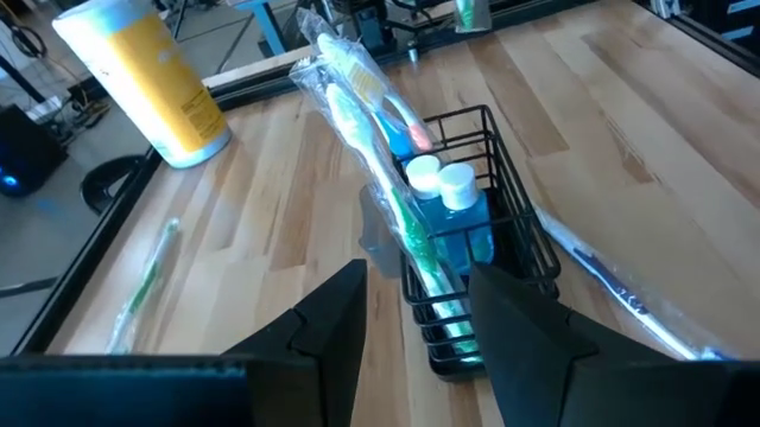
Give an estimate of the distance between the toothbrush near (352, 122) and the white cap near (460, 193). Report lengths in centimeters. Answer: 9.9
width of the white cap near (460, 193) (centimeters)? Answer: 2.4
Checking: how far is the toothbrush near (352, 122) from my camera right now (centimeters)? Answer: 18.1
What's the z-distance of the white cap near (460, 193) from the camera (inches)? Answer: 9.8
